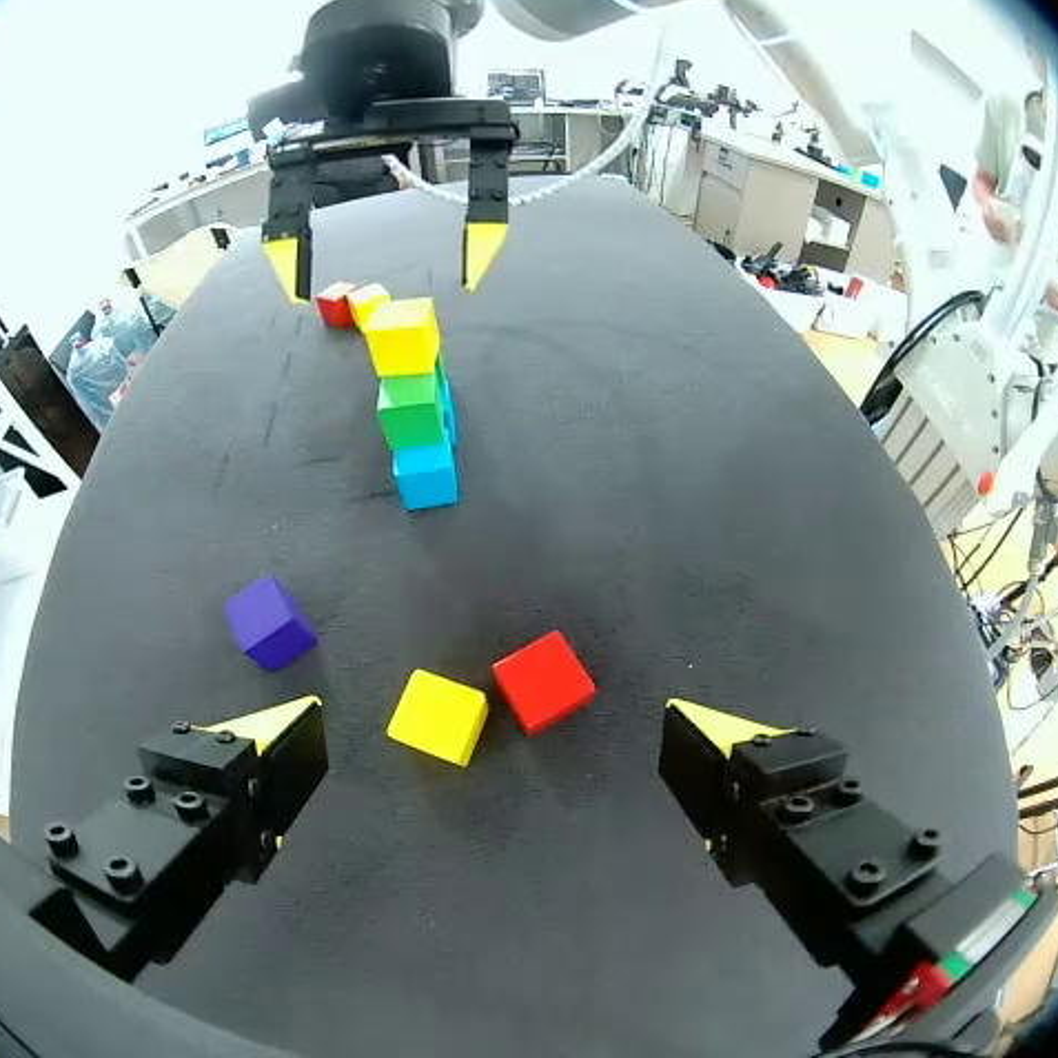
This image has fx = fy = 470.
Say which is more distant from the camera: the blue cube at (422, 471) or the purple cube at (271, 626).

The blue cube

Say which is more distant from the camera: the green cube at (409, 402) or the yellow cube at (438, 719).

The green cube

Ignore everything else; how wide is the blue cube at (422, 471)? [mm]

About 31 mm

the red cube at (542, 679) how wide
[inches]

About 1.3 in

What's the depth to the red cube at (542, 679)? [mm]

About 178 mm

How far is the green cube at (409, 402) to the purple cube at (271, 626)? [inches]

About 4.9 in

